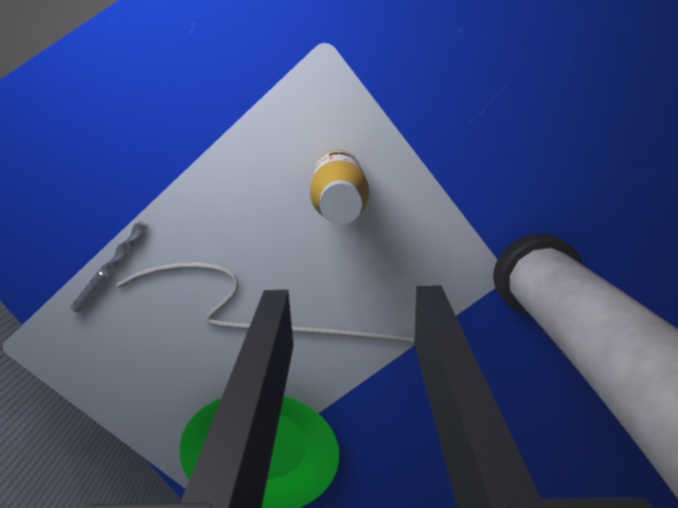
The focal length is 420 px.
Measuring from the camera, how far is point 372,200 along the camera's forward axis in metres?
0.439

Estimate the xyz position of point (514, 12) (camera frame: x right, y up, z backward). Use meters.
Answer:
(0.159, 0.219, -0.382)

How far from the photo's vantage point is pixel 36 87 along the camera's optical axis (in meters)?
0.396

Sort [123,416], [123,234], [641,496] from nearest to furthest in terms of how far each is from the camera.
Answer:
[123,234] → [123,416] → [641,496]

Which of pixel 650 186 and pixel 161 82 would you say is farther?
pixel 650 186

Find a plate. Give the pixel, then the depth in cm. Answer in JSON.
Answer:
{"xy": [292, 454], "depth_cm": 54.7}

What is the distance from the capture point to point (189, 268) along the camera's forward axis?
0.461m

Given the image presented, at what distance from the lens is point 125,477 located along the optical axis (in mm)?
797

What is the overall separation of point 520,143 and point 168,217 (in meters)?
0.367

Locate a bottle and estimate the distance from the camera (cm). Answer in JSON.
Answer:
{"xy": [340, 192], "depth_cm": 29.8}

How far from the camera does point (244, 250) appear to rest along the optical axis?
17.90 inches

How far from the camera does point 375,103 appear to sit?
1.333 ft

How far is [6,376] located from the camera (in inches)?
26.90

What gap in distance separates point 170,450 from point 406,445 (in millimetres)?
306

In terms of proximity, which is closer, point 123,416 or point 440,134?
point 440,134

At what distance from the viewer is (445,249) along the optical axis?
459 mm

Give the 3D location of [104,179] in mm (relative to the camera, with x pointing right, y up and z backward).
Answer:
(-237, 75, -426)

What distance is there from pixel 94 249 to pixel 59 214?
0.048m

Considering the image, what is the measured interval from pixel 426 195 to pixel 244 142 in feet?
0.629
